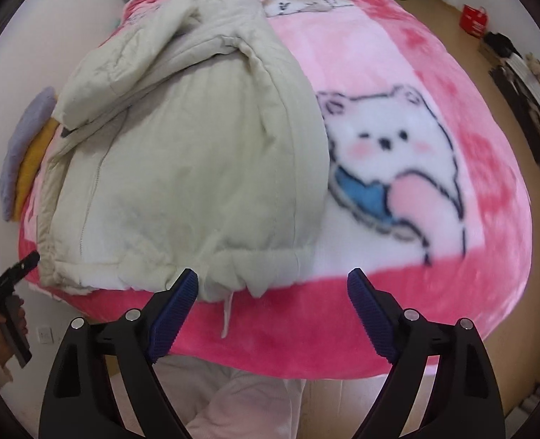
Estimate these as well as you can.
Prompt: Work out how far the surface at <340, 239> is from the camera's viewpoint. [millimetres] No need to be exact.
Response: 160 mm

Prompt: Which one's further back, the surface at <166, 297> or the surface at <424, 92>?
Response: the surface at <424, 92>

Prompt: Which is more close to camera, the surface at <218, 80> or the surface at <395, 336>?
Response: the surface at <395, 336>

